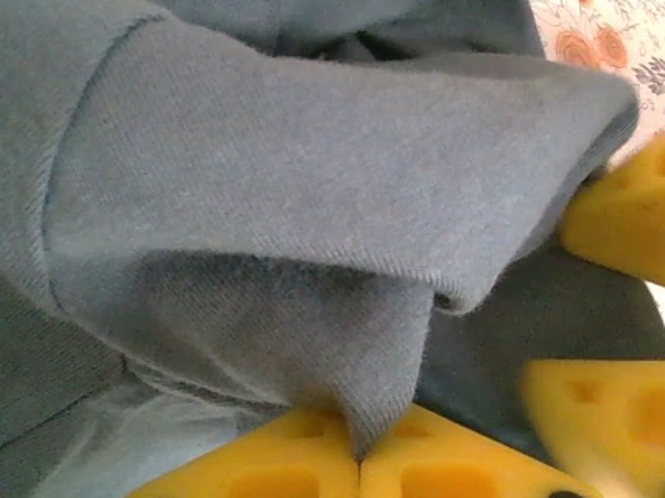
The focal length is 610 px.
1. How far is the spot at pixel (307, 204) away from the spot at pixel (341, 245)? (Unit: millimetres)
6mm
2. Which one is more in the foreground, the spot at pixel (341, 245) or the spot at pixel (601, 480)?
(A) the spot at pixel (341, 245)
(B) the spot at pixel (601, 480)
A
3. Please tell me the depth of the spot at pixel (460, 234) as seen from the camera.
(A) 38mm
(B) 74mm
(C) 20mm
B
4. What's the spatial distance between the spot at pixel (475, 293) and the spot at pixel (460, 234)? (Unit: millimetres)
8mm
5. Distance of the spot at pixel (251, 87) from the lens?
(A) 36mm
(B) 74mm
B
6. camera to the spot at pixel (475, 293) distance pls
(A) 77mm
(B) 36mm
A
